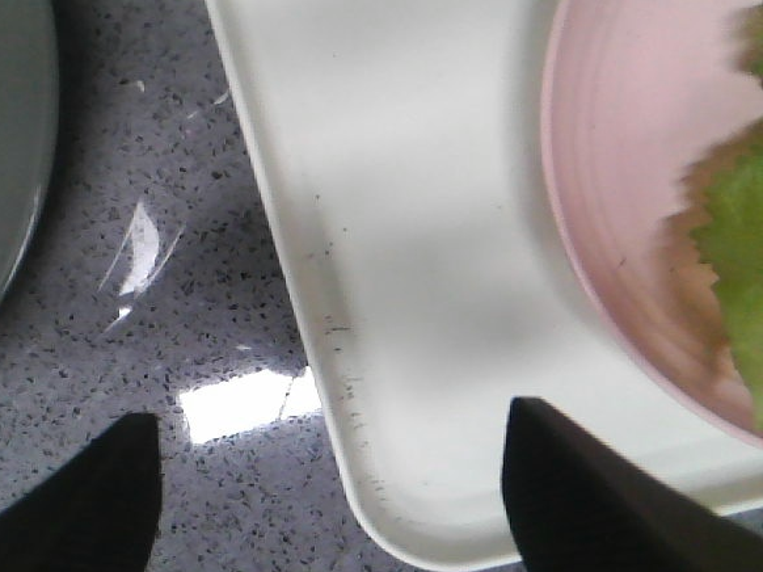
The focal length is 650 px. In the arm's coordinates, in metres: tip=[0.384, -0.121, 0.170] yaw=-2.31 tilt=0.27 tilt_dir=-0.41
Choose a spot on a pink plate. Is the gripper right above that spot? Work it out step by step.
Pink plate: pixel (650, 105)
Going straight down, the gripper lands at: (347, 342)
Error right in the picture: about 0.092 m
Error up in the picture: about 0.077 m
Picture right, in the arm's axes = (cos(yaw), sin(yaw)) = (cos(-2.31), sin(-2.31)) = (-0.674, -0.739)
Picture up, in the arm's axes = (-sin(yaw), cos(yaw)) = (0.739, -0.674)
Move = error right * picture right + error up * picture up = 0.092 * (-0.674, -0.739) + 0.077 * (0.739, -0.674) = (-0.005, -0.120) m
New position = tip + move = (0.384, -0.121) + (-0.005, -0.120) = (0.379, -0.241) m
Length of the move = sqrt((-0.005)^2 + (-0.120)^2) = 0.120 m
Lined up (within 0.02 m)? 0.120 >= 0.02, so no
